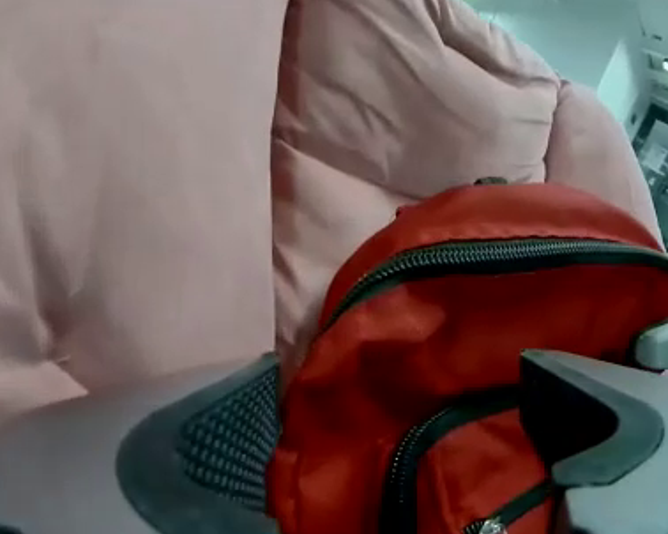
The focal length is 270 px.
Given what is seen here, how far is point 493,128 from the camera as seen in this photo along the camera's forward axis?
19.3cm

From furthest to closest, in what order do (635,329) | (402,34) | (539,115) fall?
(539,115), (402,34), (635,329)

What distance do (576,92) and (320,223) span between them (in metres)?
0.440

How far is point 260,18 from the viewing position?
11.0 cm

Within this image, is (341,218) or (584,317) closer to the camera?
(584,317)

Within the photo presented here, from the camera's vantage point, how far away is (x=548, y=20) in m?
1.650

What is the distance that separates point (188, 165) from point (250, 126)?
44mm

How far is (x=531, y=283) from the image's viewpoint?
0.357 feet

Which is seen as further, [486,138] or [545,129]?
[545,129]

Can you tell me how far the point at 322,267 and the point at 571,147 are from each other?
0.373 m

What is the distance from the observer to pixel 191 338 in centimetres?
9.3

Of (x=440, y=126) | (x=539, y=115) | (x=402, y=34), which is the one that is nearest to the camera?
(x=402, y=34)

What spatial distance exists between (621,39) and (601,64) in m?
0.390

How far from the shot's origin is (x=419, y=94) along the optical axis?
0.539 ft

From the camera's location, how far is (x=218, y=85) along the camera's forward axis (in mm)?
96

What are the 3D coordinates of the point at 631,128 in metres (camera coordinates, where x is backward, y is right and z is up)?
(-2.159, 4.566, 2.123)

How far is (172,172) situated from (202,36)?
0.192 feet

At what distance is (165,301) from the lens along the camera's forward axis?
0.273ft

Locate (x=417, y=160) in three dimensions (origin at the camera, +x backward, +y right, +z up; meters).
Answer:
(-0.193, 0.064, 0.085)

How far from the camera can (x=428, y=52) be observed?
151 mm

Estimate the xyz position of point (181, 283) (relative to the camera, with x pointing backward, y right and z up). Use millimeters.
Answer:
(-89, -52, -6)

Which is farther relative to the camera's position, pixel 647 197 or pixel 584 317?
pixel 647 197

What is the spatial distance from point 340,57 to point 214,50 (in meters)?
0.092
